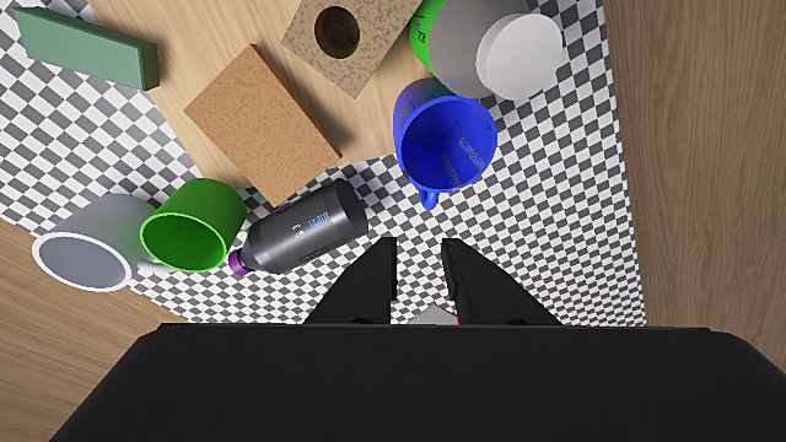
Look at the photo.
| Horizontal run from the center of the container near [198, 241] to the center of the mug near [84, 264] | 3.6 inches |
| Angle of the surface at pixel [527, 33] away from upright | 90 deg |
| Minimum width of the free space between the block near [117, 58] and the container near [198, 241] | 3.5 inches |
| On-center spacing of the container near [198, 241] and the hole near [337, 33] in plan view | 9.0 inches |
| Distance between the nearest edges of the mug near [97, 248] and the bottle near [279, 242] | 1.4 inches |
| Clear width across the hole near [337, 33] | 1.1 inches |
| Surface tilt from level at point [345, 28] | 0 deg |
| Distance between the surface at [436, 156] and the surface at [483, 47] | 6.3 inches |
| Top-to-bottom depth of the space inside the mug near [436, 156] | 3.4 inches |
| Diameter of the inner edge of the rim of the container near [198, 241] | 2.6 inches |
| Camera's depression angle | 54 deg |
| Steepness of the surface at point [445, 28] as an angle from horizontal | 69 deg |
